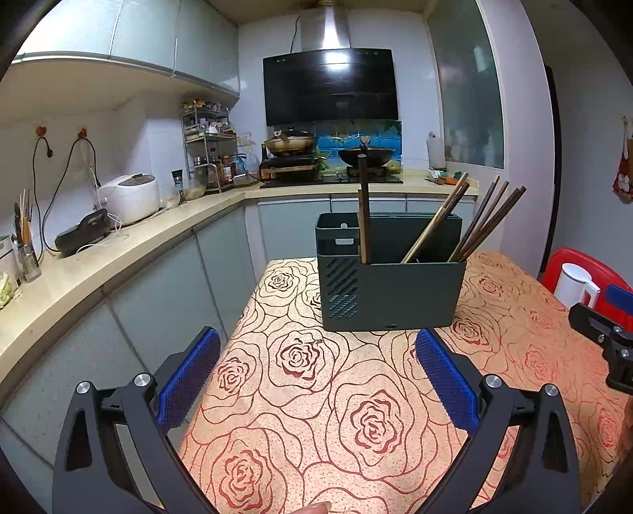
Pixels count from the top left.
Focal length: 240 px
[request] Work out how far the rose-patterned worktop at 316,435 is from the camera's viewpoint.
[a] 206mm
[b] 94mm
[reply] a
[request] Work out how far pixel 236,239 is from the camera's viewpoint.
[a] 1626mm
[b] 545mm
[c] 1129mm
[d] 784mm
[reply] c
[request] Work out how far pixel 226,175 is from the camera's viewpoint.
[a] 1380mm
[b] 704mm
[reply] a
